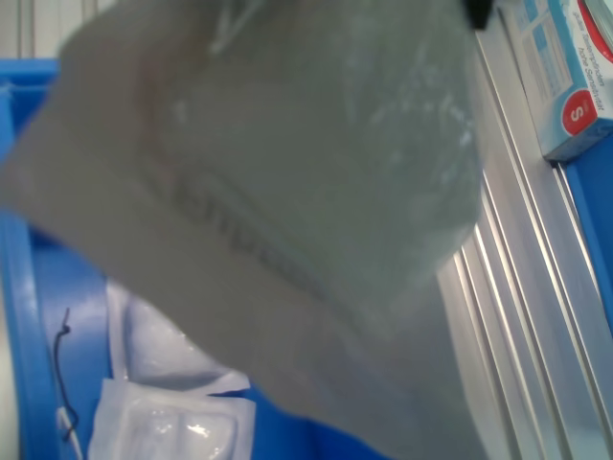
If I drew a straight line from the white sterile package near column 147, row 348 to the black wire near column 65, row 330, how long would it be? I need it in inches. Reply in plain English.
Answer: It's about 2.0 in.
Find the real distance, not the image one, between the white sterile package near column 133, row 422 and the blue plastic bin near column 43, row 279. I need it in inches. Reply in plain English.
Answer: 3.7 in
